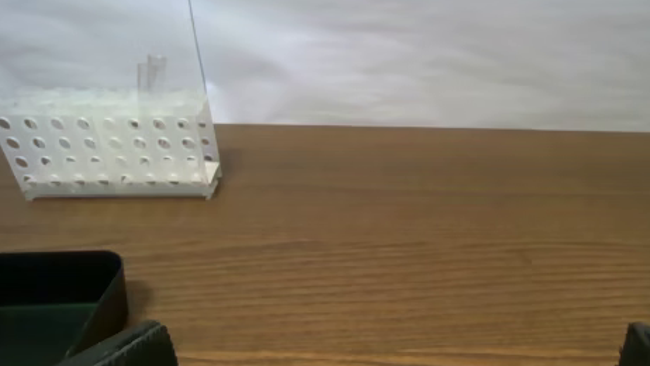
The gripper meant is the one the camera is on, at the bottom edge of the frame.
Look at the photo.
<question>Looking down the gripper's axis, how far ahead of the tips is the black tray at (35,303)? Measure in mm.</question>
<answer>180 mm</answer>
<question>left or right of the gripper, the black tray at (35,303)?</question>
<answer>Left</answer>
